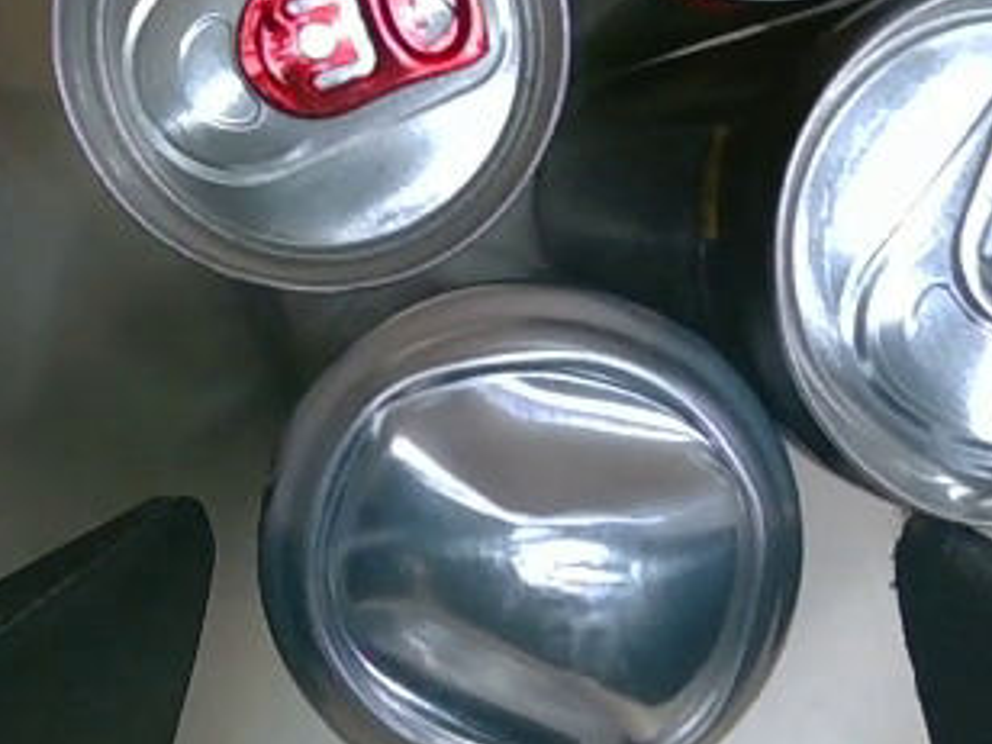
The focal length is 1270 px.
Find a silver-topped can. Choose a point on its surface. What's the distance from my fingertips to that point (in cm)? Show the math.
Where the fingertips would meet: pixel (542, 531), depth ≈ 14.9 cm
Silver-topped can: pixel (310, 27), depth ≈ 12.6 cm
Forward = object depth − fingertip depth = 12.6 − 14.9 = -2.3 cm
Right of the fingertips ≈ -2.3 cm
Down from the fingertips ≈ -5.3 cm
Distance = √(forward² + right² + down²) = √((-2.3)² + (-2.3)² + (-5.3)²) = 6.2 cm
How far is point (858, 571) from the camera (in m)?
0.29
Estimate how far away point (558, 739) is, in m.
0.13
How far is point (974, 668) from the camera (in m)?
0.12
